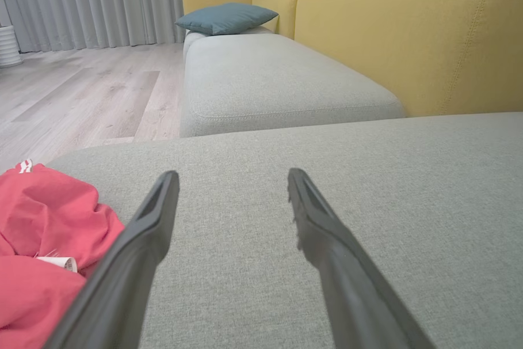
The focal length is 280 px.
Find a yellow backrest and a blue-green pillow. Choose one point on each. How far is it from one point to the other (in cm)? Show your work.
Yellow backrest: pixel (447, 19), depth ≈ 60.0 cm
Blue-green pillow: pixel (230, 18), depth ≈ 162.1 cm
Gap in the image plane ≈ 68.9 cm
Depth gap = 162.1 - 60.0 = 102.1 cm
Distance = √(gap in the image plane² + depth gap²) = √(68.9² + 102.1²) = 123.2 cm
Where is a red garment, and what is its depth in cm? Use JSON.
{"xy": [21, 215], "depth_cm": 24.7}
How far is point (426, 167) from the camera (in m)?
0.348
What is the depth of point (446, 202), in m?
0.293
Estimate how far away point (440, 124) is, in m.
0.470
